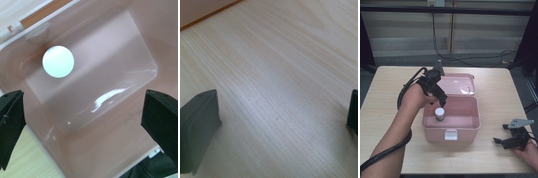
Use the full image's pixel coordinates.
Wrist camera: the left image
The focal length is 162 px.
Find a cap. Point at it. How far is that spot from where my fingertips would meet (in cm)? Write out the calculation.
Where the fingertips would meet: pixel (81, 99), depth ≈ 11.4 cm
Cap: pixel (58, 62), depth ≈ 20.3 cm
Ahead = object depth - fingertip depth = 20.3 - 11.4 = 8.9 cm
Right of the fingertips ≈ -2.1 cm
Down from the fingertips ≈ -4.2 cm
Total distance = √(ahead² + right² + down²) = √(8.9² + (-2.1)² + (-4.2)²) = 10.1 cm
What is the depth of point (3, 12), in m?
0.144
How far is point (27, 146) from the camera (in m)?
0.268
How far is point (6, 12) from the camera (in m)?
0.144
